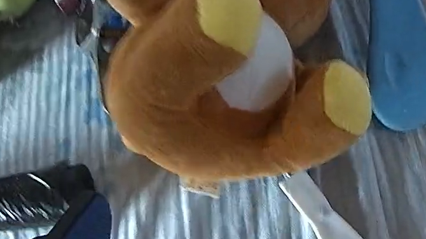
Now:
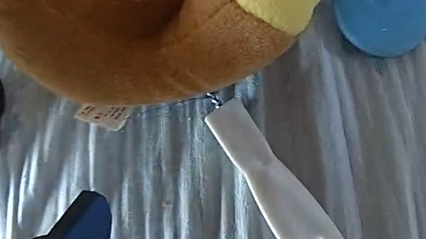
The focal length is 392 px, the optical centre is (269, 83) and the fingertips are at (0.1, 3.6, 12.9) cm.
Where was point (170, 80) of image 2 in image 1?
[276, 167]
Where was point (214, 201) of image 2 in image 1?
out of view
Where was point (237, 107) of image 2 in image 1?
[303, 175]
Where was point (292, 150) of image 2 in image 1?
[342, 204]
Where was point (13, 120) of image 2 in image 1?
[108, 186]
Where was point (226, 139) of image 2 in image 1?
[297, 199]
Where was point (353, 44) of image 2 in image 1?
[384, 124]
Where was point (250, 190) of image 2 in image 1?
[316, 235]
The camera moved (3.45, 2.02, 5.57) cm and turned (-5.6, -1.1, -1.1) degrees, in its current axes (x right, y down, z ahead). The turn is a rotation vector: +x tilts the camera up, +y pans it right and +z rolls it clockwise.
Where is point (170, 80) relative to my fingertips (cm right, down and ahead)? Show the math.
Same point in image 1: (276, 167)
Lens distortion: small
Corrected for the turn = (276, 167) rotated by (5.6, 1.1, 1.1) degrees = (282, 128)
Shift in x = 282 − 170 = 112 px
Pixels from centre = 282 − 269 = 13 px
Depth = (focal length × move right − pixels from centre × move ahead) / shift = (392 × 3.45 − 13 × 5.57) / 112 = (1352.4 − 72.41) / 112 = 1279.99 / 112 = 11.4 cm
Right of the camera = (x − centre x) × depth / focal length = (170 − 269) × 11.4 / 392 = -2.9 cm
Down from the camera = (y − centre y) × depth / focal length = (80 − 83) × 11.4 / 392 = -0.1 cm
From the fingertips = (right, down, depth) − fingertips = (-2.9, -0.1, 11.4) − (0.1, 3.6, 12.9) = (-3.0, -3.7, -1.5) cm
Would closing now pinch that exact spot? no
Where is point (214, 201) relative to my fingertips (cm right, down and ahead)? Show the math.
Same point in image 1: out of view, so can't triangulate
Depth by eye ≈ 15.2 cm
Right of the camera ≈ -2.2 cm
Down from the camera ≈ 4.8 cm
From the fingertips = (right, down, depth) − fingertips = (-2.2, 4.8, 15.2) − (0.1, 3.6, 12.9) = (-2.3, 1.2, 2.3) cm
Would closing now pinch that exact spot? no
